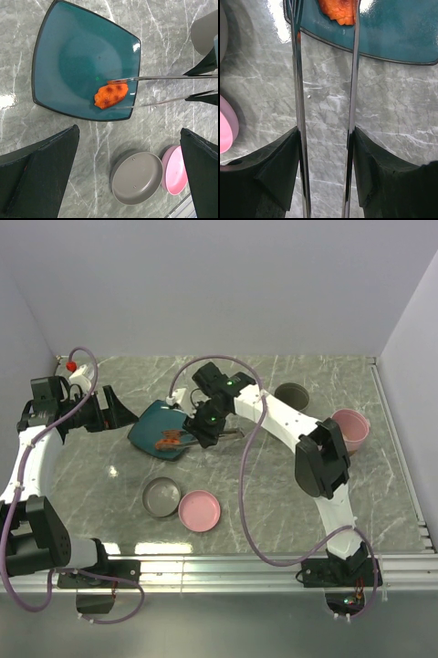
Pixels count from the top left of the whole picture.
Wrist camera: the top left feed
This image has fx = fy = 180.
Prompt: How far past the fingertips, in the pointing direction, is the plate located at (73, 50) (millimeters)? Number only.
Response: 181

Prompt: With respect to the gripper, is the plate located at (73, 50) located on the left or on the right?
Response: left

